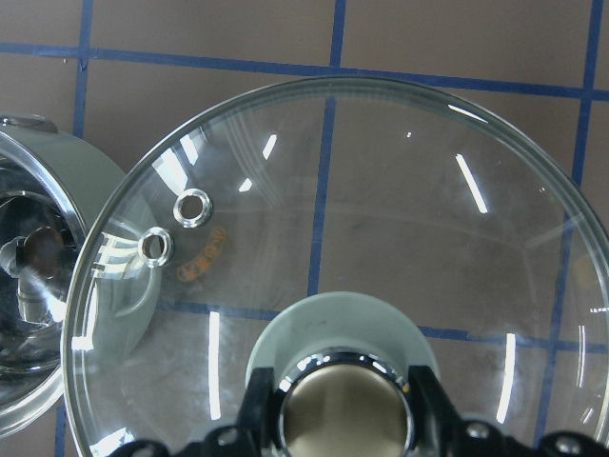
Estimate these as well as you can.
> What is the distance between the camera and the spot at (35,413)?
12.2 in.
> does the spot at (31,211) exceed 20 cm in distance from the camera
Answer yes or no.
Yes.
